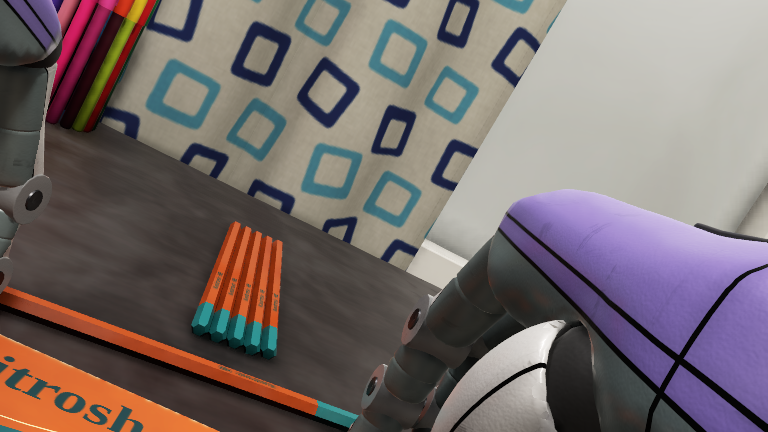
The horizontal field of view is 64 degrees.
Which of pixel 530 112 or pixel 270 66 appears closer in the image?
pixel 270 66

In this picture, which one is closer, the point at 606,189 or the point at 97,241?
the point at 97,241

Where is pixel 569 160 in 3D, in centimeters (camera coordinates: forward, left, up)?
(74.4, -22.6, 6.8)

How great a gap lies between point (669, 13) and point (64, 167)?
66.8cm

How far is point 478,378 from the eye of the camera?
0.312 ft

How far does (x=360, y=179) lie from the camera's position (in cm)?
60.4

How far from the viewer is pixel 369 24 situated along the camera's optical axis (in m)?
0.551

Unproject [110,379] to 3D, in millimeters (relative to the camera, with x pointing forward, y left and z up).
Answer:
(207, 93, -56)

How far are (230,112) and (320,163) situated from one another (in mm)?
94

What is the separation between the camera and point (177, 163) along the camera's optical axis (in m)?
0.526

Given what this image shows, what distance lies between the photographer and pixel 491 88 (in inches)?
24.38

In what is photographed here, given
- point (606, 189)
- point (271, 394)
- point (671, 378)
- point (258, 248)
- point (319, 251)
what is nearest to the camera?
point (671, 378)

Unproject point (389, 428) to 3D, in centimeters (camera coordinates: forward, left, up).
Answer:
(17.4, -0.2, -6.1)

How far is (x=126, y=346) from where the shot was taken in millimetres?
223

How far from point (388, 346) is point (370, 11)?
1.030ft

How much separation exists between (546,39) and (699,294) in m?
0.677

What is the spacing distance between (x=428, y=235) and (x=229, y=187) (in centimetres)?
27.1

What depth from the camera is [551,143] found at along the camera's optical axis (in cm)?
73.3

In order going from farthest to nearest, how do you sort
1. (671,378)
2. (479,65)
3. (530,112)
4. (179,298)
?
(530,112) → (479,65) → (179,298) → (671,378)

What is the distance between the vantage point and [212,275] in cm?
32.5

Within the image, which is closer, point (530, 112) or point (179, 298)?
point (179, 298)

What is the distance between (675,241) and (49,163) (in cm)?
36.9

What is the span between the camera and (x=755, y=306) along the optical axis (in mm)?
64
